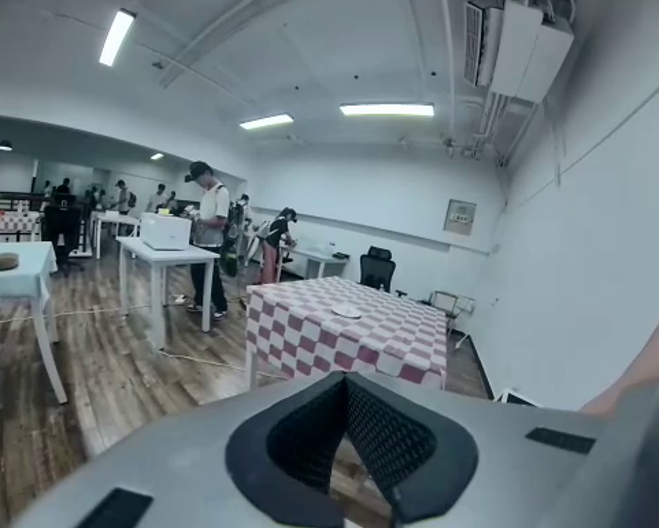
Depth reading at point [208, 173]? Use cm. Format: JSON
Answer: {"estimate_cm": 183}
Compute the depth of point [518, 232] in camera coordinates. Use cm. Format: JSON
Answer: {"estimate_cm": 194}
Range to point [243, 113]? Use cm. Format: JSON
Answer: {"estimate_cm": 360}
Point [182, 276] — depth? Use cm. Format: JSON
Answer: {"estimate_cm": 304}
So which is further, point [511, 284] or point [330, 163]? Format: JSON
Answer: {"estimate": "point [330, 163]"}
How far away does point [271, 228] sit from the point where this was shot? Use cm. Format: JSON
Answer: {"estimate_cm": 321}
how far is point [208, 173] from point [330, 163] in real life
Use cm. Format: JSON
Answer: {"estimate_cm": 281}
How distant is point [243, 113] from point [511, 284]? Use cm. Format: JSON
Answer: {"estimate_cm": 535}
